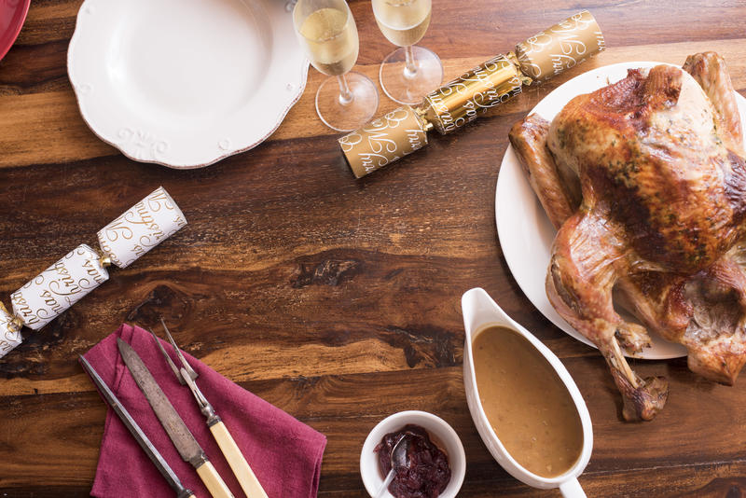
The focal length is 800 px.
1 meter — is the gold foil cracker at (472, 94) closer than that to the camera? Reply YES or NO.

YES

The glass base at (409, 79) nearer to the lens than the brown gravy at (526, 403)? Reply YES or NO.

NO

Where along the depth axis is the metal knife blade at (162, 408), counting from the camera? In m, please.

0.818 meters

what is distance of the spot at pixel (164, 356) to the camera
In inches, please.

33.0 inches

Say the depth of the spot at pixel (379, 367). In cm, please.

84.0 centimeters

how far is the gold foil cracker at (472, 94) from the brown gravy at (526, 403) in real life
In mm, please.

323 millimeters

